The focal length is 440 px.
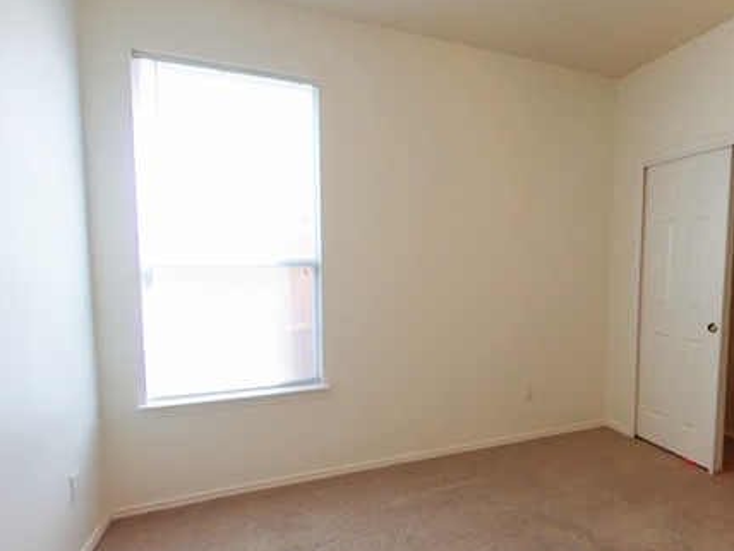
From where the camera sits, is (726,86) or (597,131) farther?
(597,131)

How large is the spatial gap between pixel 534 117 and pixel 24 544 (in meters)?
3.55

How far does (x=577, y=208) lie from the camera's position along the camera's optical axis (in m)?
3.27

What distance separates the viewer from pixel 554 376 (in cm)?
326

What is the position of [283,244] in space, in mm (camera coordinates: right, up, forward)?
(-472, 181, 2786)

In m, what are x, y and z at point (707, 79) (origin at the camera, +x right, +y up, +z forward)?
(2.20, 1.26, 2.54)

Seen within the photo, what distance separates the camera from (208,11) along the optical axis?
2.62 metres

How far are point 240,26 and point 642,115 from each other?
280 cm

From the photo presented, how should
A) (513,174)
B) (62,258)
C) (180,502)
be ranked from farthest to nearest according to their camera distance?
(513,174), (180,502), (62,258)

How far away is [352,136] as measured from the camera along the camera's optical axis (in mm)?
2808

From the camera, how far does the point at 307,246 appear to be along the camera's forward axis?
2.82m

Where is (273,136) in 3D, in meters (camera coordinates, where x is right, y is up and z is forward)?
(-0.52, 0.82, 2.75)

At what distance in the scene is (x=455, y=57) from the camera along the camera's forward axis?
298 centimetres

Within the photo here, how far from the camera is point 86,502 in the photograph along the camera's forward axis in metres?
2.26

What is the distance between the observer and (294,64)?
8.94 feet

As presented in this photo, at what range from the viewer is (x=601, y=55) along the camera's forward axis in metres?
2.97

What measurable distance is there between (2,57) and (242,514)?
7.36 feet

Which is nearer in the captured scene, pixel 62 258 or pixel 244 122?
pixel 62 258

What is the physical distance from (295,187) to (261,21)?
3.06 ft

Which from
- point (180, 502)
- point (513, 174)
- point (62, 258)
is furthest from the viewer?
point (513, 174)

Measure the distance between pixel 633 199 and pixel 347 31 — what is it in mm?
2381

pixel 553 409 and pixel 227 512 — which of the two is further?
pixel 553 409

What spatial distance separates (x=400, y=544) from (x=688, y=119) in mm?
3161
